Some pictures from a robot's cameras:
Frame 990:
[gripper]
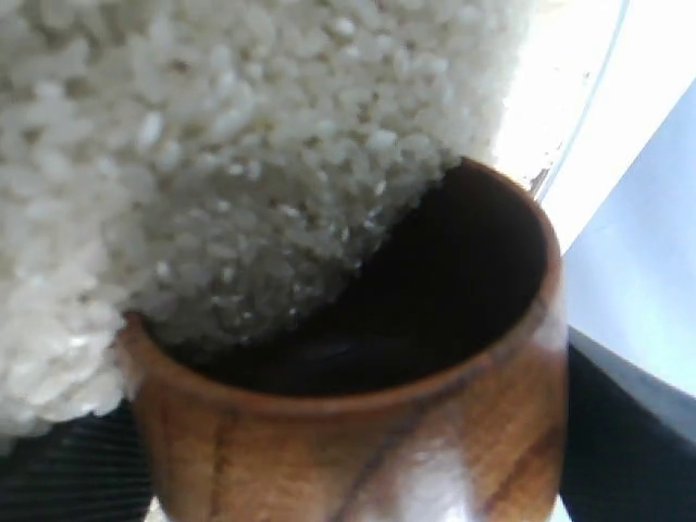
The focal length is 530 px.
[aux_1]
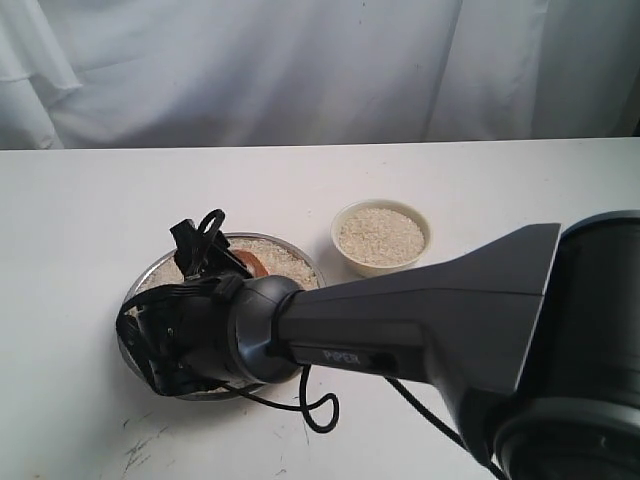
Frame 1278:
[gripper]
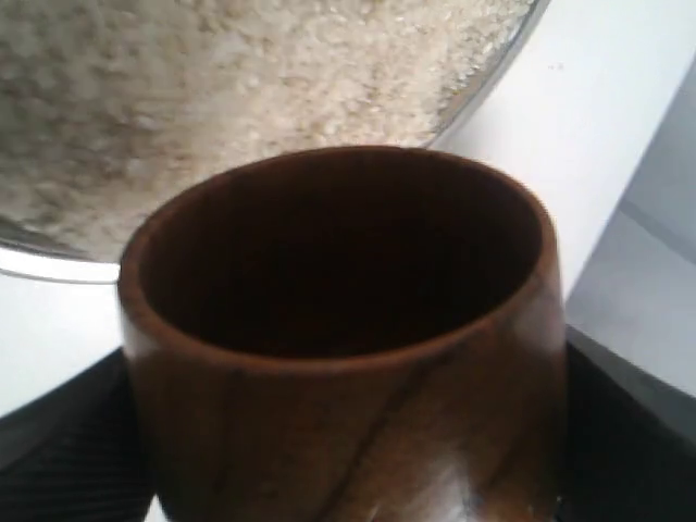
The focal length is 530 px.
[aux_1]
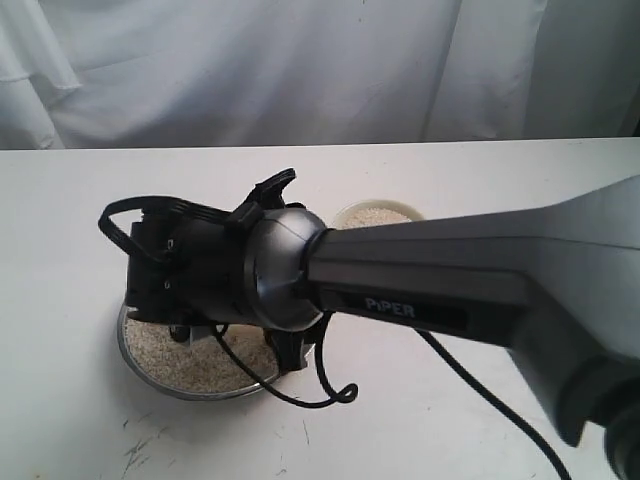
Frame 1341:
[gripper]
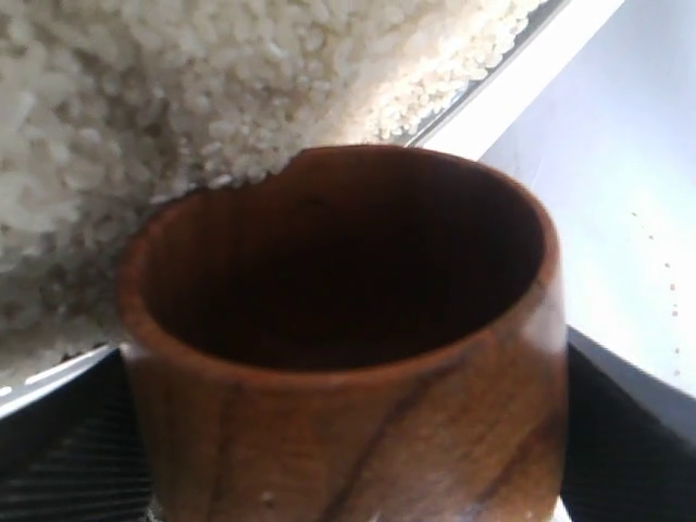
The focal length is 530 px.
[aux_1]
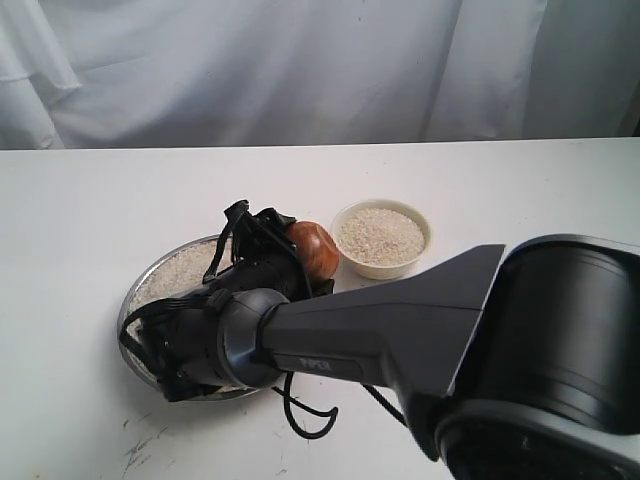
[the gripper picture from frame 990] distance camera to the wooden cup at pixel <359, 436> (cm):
6.3
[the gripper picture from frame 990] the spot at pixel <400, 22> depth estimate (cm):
8.3
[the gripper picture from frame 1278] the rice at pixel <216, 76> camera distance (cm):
13.0
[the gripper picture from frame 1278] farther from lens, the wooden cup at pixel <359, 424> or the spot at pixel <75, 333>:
spot at pixel <75, 333>
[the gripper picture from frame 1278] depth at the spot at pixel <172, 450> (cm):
7.4
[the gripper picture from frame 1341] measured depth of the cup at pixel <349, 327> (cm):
12.9
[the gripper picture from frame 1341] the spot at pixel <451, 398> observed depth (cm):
6.4
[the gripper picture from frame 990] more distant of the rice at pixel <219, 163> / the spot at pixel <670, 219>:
spot at pixel <670, 219>
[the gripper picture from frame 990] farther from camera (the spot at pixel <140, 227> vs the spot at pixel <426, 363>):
spot at pixel <426, 363>
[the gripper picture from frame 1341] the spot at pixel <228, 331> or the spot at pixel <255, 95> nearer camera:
spot at pixel <255, 95>
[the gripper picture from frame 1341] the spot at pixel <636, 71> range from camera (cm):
57.6
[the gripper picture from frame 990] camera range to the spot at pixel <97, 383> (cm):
8.1
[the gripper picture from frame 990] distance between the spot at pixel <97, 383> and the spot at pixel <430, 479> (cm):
5.0
